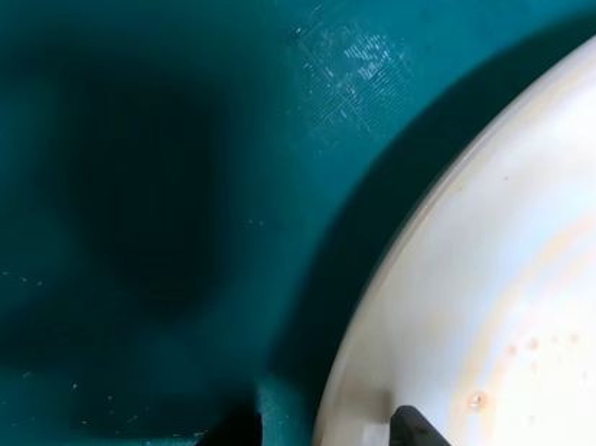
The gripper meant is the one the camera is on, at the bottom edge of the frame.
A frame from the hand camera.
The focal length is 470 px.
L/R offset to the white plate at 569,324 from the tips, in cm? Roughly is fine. right 6 centimetres
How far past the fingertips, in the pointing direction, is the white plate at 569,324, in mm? 19 millimetres
